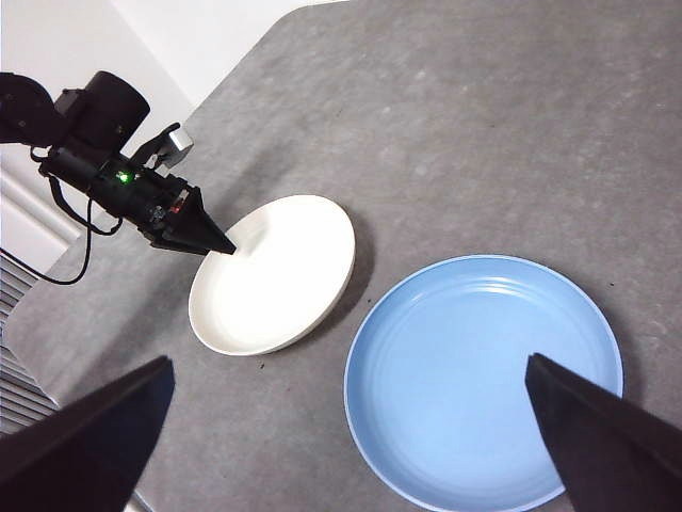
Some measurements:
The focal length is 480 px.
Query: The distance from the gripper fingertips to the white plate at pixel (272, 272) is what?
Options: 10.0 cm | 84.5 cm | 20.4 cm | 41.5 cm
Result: 41.5 cm
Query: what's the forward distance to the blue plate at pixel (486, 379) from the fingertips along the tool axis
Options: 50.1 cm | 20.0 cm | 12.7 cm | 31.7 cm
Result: 20.0 cm
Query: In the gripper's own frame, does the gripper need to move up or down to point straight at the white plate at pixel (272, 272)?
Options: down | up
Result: down
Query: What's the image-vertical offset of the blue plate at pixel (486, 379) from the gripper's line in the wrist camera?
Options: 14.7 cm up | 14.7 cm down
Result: 14.7 cm down
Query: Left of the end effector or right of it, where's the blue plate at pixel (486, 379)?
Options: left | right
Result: right
